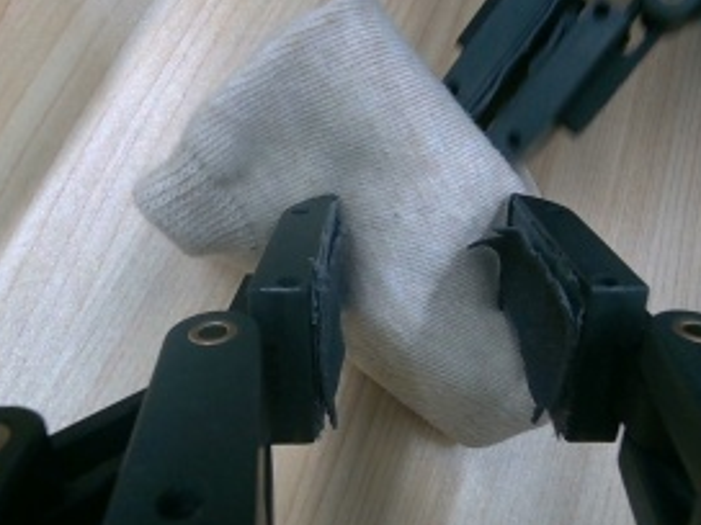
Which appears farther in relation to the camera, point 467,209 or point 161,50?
point 161,50

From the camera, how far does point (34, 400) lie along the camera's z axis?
0.384 ft

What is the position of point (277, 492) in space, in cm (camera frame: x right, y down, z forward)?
(-1.5, 4.7, 11.6)

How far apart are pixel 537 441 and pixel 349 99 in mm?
87

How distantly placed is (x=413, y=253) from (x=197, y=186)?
3.9 centimetres

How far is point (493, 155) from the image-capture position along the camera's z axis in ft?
0.305

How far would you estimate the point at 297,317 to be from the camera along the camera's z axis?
0.074 m

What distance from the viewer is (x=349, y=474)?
0.390 feet

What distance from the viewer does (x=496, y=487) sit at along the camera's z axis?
0.121m

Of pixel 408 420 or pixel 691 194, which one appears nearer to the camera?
pixel 408 420

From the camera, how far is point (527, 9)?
10.1cm

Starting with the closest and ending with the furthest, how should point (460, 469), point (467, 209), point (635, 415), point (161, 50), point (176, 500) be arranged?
point (176, 500)
point (635, 415)
point (467, 209)
point (460, 469)
point (161, 50)

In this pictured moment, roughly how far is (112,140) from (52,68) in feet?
0.082

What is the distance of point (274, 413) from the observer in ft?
0.256

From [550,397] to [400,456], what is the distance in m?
0.051

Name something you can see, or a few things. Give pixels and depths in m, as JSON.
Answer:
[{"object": "sock", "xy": [354, 176], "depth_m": 0.094}]

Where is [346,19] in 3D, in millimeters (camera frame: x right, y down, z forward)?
(0, -38, 87)

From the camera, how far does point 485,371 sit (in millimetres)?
98
